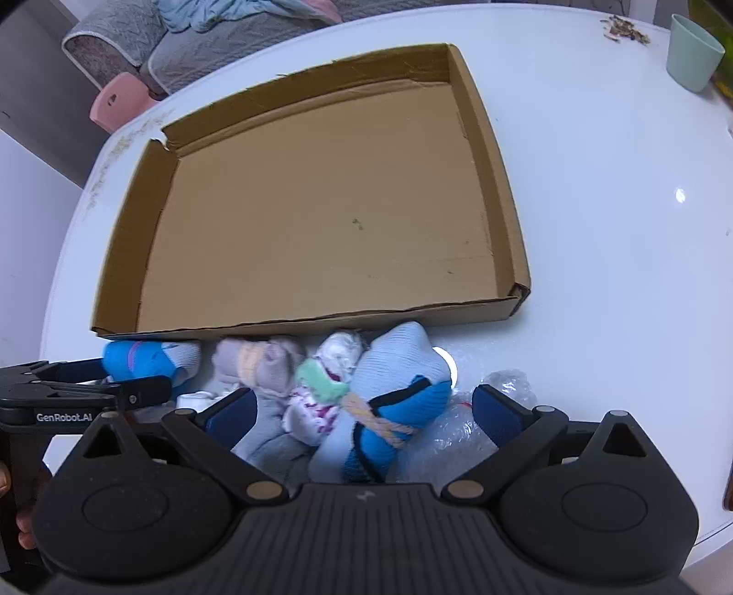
### Give me the difference in range between point 474,171 and point 581,311, the first being farther. A rough figure will do.
4 cm.

### Give me the difference in range between point 232,207 and point 246,369, the first being farther. A rough figure will do.
8 cm.

### Find the depth of point 446,262. A rough figure will do.
20 cm.

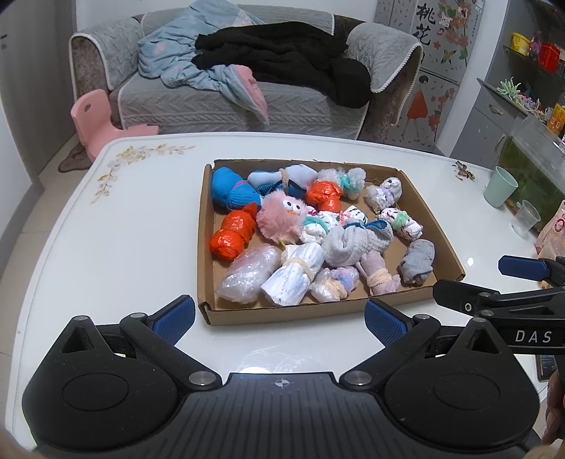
### Give me the difference in range between point 272,106 and point 471,286, the first being farther. A rough figure will do.
91 cm.

### Give me the difference in range between point 259,110 and point 253,295, the first being farther. A rough figure will do.
73 cm.

### Find the depth of point 359,88. A rough figure will do.
96 cm.

